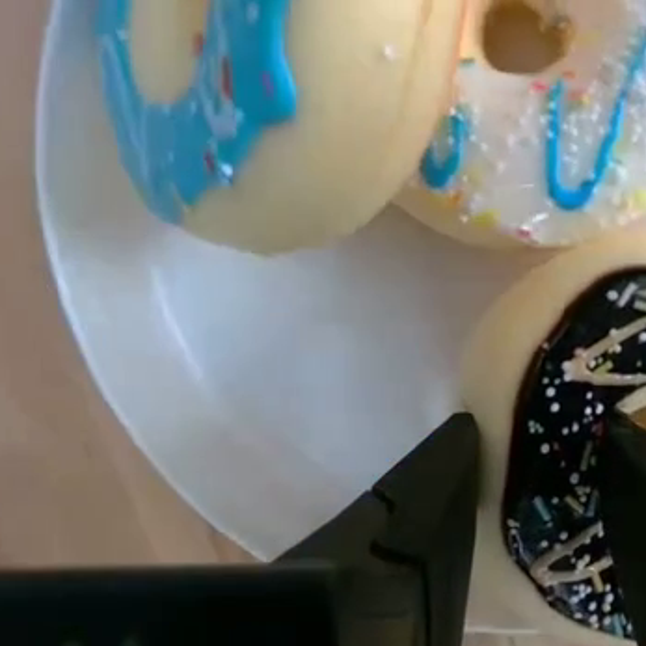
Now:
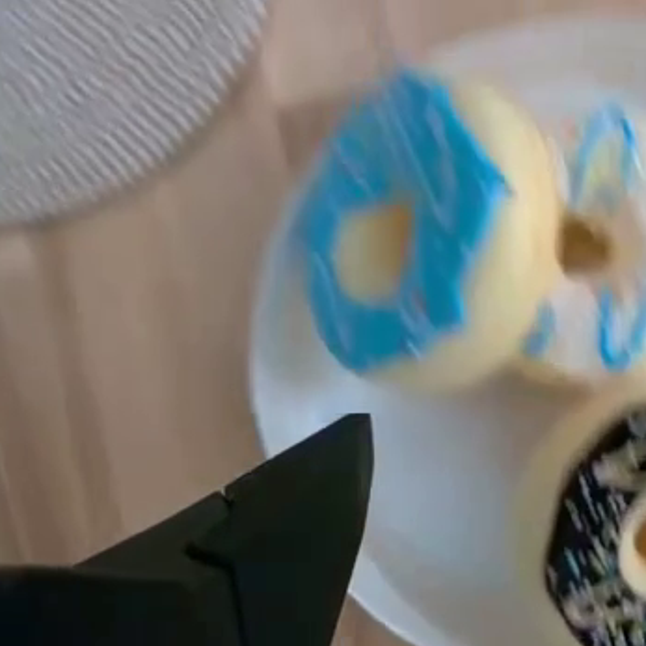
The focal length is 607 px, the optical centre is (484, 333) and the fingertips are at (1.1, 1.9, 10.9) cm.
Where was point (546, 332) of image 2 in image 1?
[458, 148]
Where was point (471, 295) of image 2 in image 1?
[298, 45]
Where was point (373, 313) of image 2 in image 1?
[173, 116]
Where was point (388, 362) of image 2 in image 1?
[204, 197]
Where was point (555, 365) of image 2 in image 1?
[474, 203]
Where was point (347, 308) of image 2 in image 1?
[141, 112]
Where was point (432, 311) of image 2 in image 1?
[242, 92]
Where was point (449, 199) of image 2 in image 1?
out of view
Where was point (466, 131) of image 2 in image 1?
out of view
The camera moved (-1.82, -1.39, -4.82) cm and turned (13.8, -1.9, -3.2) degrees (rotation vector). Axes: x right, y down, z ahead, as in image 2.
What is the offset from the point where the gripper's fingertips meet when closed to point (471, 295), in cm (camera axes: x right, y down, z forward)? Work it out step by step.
Same point in image 1: (298, 45)
Lens distortion: small
Without the rotation = (298, 45) rotated by (-13.8, 1.9, 3.2) degrees = (345, 202)
Disparity in x = 345 - 471 = -126 px
Pixels from centre = 345 - 484 = -139 px
Depth = (focal length * move right - pixels from centre * move ahead) / disparity = (607 * (-1.82) - (-139) * (-4.82)) / (-126) = (-1104.74 - 669.98) / (-126) = -1774.72 / (-126) = 14.1 cm
Right of the camera = (x - centre x) * depth / focal length = (471 - 484) * 14.1 / 607 = -0.3 cm
Down from the camera = (y - centre y) * depth / focal length = (295 - 333) * 14.1 / 607 = -0.9 cm
From the fingertips = (right, down, depth) - fingertips = (-0.3, -0.9, 14.1) - (1.1, 1.9, 10.9) = (-1.4, -2.8, 3.2) cm
Between the fingers? no
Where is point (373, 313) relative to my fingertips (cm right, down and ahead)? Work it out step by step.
Same point in image 1: (173, 116)
Lens distortion: small
Without the rotation = (173, 116) rotated by (-13.8, 1.9, 3.2) degrees = (222, 258)
Disparity in x = 222 - 373 = -151 px
Pixels from centre = 222 - 484 = -262 px
Depth = (focal length * move right - pixels from centre * move ahead) / disparity = (607 * (-1.82) - (-262) * (-4.82)) / (-151) = (-1104.74 - 1262.84) / (-151) = -2367.58 / (-151) = 15.7 cm
Right of the camera = (x - centre x) * depth / focal length = (373 - 484) * 15.7 / 607 = -2.9 cm
Down from the camera = (y - centre y) * depth / focal length = (313 - 333) * 15.7 / 607 = -0.5 cm
From the fingertips = (right, down, depth) - fingertips = (-2.9, -0.5, 15.7) - (1.1, 1.9, 10.9) = (-4.0, -2.4, 4.8) cm
Between the fingers? no
